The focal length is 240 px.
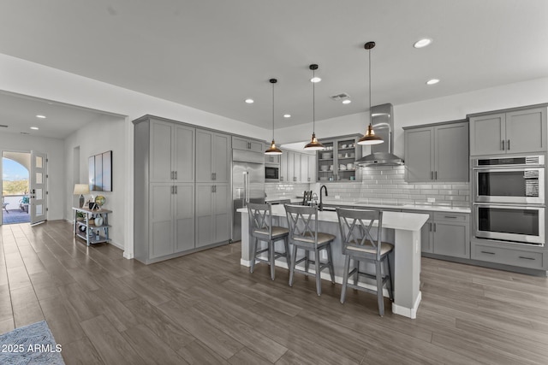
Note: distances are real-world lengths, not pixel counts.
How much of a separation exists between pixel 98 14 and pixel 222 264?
348 cm

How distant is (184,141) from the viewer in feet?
14.8

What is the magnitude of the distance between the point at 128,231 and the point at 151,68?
2773 mm

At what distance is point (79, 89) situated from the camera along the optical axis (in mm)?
3648

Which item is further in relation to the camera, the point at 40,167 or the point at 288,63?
the point at 40,167

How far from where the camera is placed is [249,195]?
568 cm

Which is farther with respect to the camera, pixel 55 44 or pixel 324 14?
pixel 55 44

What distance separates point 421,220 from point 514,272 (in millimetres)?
2356

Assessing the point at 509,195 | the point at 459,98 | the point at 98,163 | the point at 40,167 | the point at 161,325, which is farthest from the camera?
the point at 40,167

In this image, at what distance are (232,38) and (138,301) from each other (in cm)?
315

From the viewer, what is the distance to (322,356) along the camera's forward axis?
1888 millimetres

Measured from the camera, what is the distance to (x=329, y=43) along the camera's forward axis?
2.84 m

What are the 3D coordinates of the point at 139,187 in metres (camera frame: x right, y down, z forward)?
(-2.31, 0.09, 4.21)

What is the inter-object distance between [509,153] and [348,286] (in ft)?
11.0

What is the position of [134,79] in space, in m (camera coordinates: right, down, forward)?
(-2.16, -1.61, 3.79)

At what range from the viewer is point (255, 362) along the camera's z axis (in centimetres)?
182

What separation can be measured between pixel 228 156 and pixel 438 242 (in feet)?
14.1

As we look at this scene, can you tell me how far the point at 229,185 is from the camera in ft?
17.5

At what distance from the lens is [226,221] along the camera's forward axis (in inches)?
208

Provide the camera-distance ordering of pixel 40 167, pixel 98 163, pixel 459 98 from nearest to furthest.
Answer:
pixel 459 98 < pixel 98 163 < pixel 40 167

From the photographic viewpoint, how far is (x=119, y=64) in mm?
3309

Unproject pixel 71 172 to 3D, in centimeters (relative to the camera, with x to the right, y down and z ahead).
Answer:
(-663, -34, 798)

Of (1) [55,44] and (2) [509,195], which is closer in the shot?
(1) [55,44]
